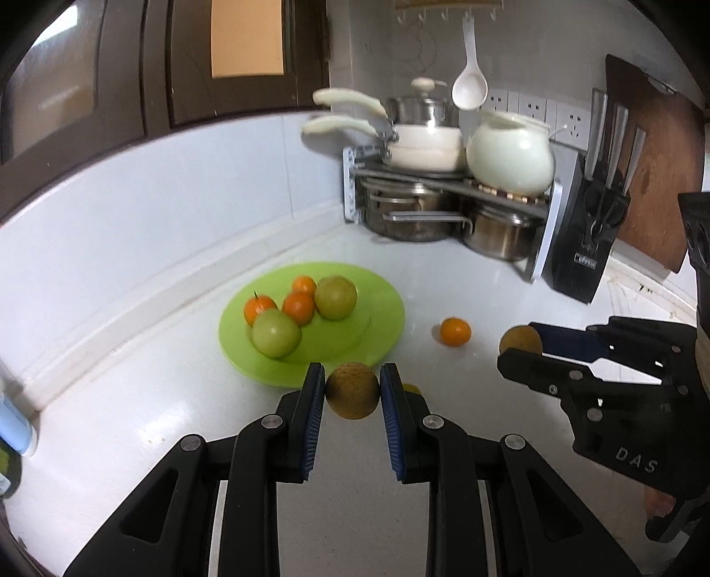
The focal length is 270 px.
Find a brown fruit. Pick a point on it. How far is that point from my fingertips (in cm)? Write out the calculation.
Where the fingertips would meet: at (351, 372), depth: about 13.1 cm
Brown fruit: at (352, 391), depth: about 11.1 cm
Ahead = object depth - fingertip depth = 11.1 - 13.1 = -2.0 cm
Right of the fingertips: about 0.0 cm
Down from the fingertips: about 0.3 cm
Total distance = sqrt(ahead^2 + right^2 + down^2) = sqrt((-2.0)^2 + 0.0^2 + 0.3^2) = 2.0 cm
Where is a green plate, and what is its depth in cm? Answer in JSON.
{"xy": [382, 328], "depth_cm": 29.6}
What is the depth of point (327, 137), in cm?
46.2
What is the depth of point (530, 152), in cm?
28.2
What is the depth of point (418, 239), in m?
0.486
